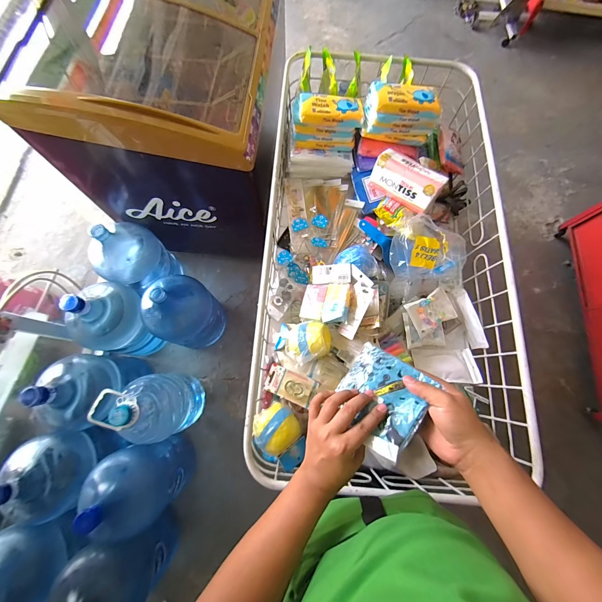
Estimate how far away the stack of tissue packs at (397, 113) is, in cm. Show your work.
Endpoints: (364, 113), (441, 113)
Physical span: about 22.5 cm
Span in pixels = 441 - 364 = 77 px
Focal length: about 270 px
Depth = focal length * physical span / span in pixels = 270 * 22.5 / 77 = 78.9 cm
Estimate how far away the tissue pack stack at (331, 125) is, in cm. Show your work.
Endpoints: (292, 121), (362, 121)
Physical span: about 22.0 cm
Span in pixels = 362 - 292 = 70 px
Depth = focal length * physical span / span in pixels = 270 * 22.0 / 70 = 84.9 cm
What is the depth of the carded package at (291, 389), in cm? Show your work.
Endpoints: (268, 372), (316, 394)
Physical span: about 13.7 cm
Span in pixels = sqrt((316 - 268)^2 + (394 - 372)^2) = 53 px
Depth = focal length * physical span / span in pixels = 270 * 13.7 / 53 = 69.8 cm
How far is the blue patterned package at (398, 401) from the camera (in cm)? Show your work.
Endpoints: (416, 369), (368, 449)
Physical span: about 14.0 cm
Span in pixels = sqrt((416 - 368)^2 + (449 - 369)^2) = 93 px
Depth = focal length * physical span / span in pixels = 270 * 14.0 / 93 = 40.6 cm
